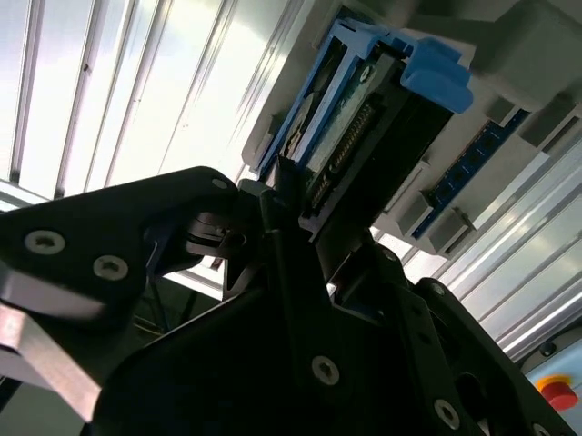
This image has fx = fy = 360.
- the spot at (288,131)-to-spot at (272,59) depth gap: 2 inches
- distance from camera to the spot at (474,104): 10 inches
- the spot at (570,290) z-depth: 14 inches
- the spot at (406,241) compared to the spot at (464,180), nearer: the spot at (464,180)
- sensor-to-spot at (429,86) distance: 4 inches
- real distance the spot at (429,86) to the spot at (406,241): 10 inches
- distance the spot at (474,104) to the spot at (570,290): 9 inches
